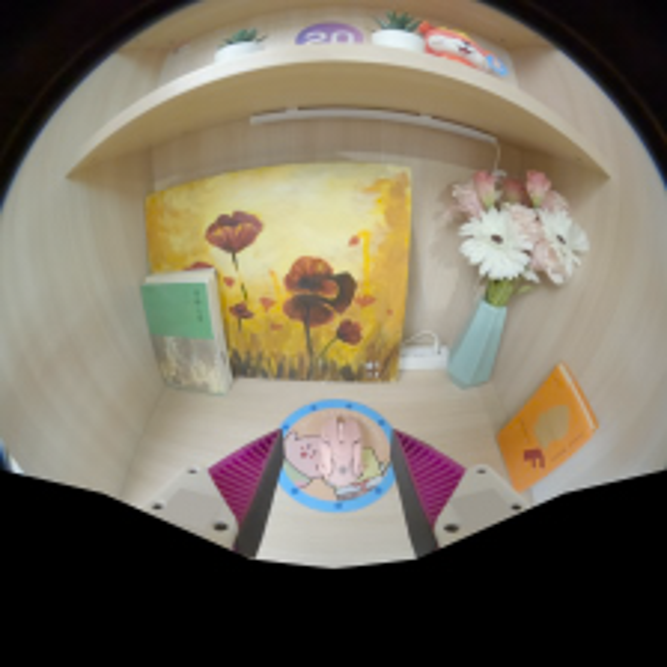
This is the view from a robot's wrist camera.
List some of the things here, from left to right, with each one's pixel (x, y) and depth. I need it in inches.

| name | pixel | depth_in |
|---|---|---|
| green book | [183, 311] | 16.3 |
| white light bar | [287, 114] | 11.2 |
| pink toy | [305, 454] | 15.6 |
| yellow flower painting | [311, 260] | 16.1 |
| pink toy | [340, 463] | 13.7 |
| round blue coaster | [373, 495] | 13.3 |
| white power strip | [409, 355] | 21.2 |
| white and pink flower | [466, 198] | 12.5 |
| light blue vase | [471, 358] | 17.1 |
| white and pink flower | [483, 186] | 11.0 |
| white and pink flower | [495, 245] | 11.6 |
| white and pink flower | [513, 192] | 11.4 |

